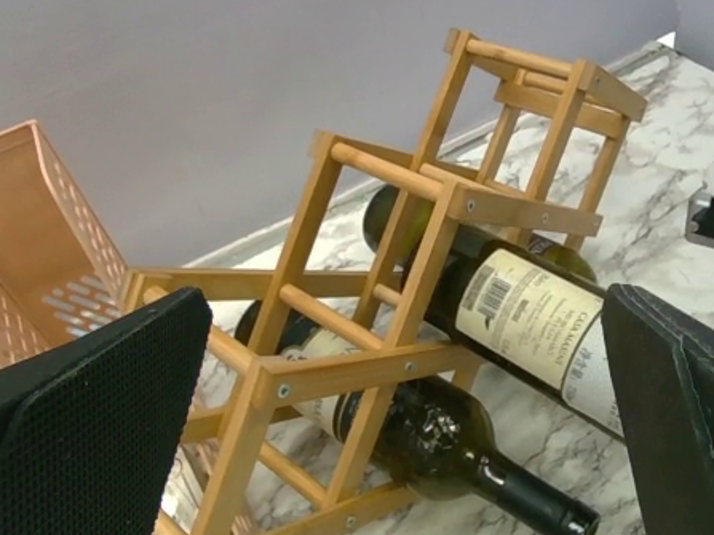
Left or right: where is the wine bottle @ (513,307) relative to the jaws?
right
How far is the wine bottle @ (513,307) beyond where the jaws currently end, along the gripper axis, in mm?
135 millimetres
State the distance between the gripper fingertips and the wooden wine rack @ (372,372). In mm, please.
248 millimetres
